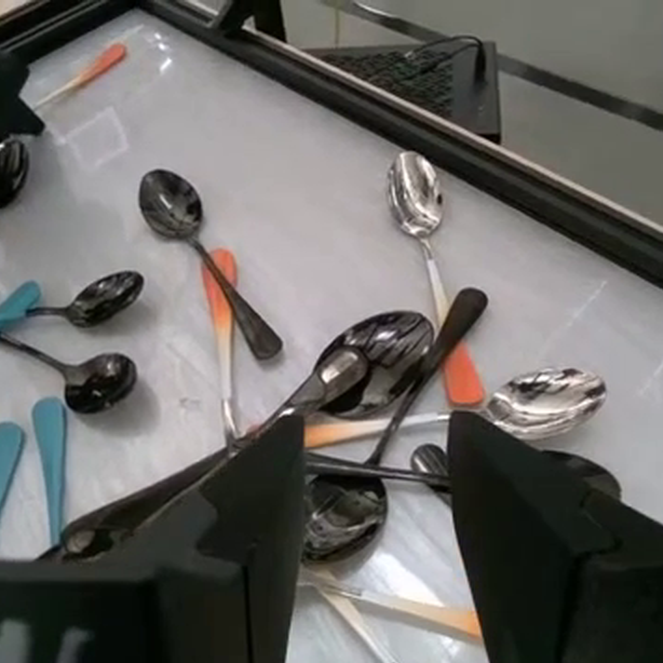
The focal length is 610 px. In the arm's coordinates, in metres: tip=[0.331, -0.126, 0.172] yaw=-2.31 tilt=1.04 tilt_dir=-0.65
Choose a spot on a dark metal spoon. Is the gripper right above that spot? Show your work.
Dark metal spoon: pixel (99, 380)
Going straight down, the gripper lands at: (402, 649)
Error right in the picture ≈ -0.146 m
Error up in the picture ≈ 0.127 m
Picture right, in the arm's axes = (cos(yaw), sin(yaw)) = (cos(-2.31), sin(-2.31)) = (-0.674, -0.739)
Picture up, in the arm's axes = (-sin(yaw), cos(yaw)) = (0.739, -0.674)
Move = error right × picture right + error up × picture up = -0.146 × (-0.674, -0.739) + 0.127 × (0.739, -0.674) = (0.192, 0.022) m
New position = tip + move = (0.331, -0.126) + (0.192, 0.022) = (0.523, -0.104) m
Distance to move = √(0.192² + 0.022²) = 0.193 m
Lined up (within 0.02 m)? 0.193 ≥ 0.02, so no
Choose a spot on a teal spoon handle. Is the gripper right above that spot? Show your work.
Teal spoon handle: pixel (49, 418)
Going straight down, the gripper lands at: (402, 649)
Error right in the picture ≈ -0.178 m
Error up in the picture ≈ 0.117 m
Picture right, in the arm's axes = (cos(yaw), sin(yaw)) = (cos(-2.31), sin(-2.31)) = (-0.674, -0.739)
Picture up, in the arm's axes = (-sin(yaw), cos(yaw)) = (0.739, -0.674)
Move = error right × picture right + error up × picture up = -0.178 × (-0.674, -0.739) + 0.117 × (0.739, -0.674) = (0.206, 0.053) m
New position = tip + move = (0.331, -0.126) + (0.206, 0.053) = (0.537, -0.073) m
Distance to move = √(0.206² + 0.053²) = 0.213 m
Lined up (within 0.02 m)? 0.213 ≥ 0.02, so no
